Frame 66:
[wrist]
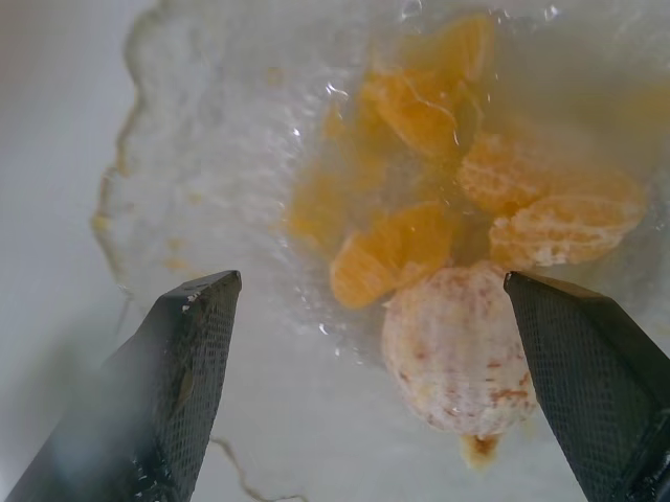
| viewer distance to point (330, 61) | 5 in |
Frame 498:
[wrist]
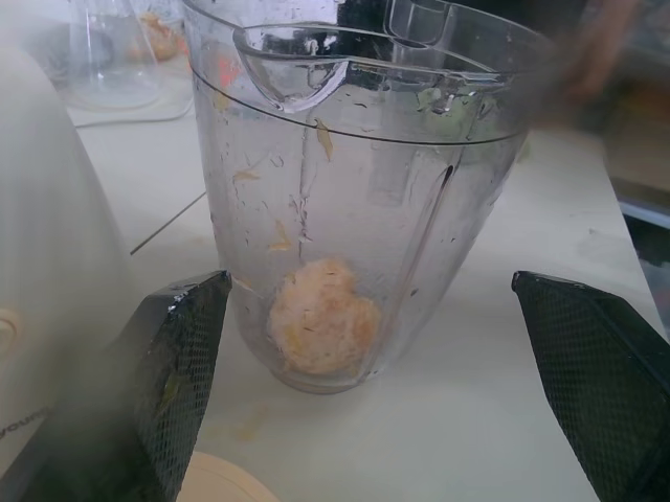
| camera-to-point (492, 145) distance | 5 in |
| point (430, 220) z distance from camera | 5 in |
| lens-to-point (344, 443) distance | 8 in |
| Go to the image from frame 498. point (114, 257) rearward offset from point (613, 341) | 4 in |
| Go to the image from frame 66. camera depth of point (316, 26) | 5 in |
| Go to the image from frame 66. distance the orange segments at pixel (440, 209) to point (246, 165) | 3 in |
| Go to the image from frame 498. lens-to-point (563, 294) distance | 3 in |
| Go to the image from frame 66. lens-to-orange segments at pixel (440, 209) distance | 5 in |
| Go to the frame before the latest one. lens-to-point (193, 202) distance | 6 in |
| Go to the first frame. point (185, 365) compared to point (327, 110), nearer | point (185, 365) |
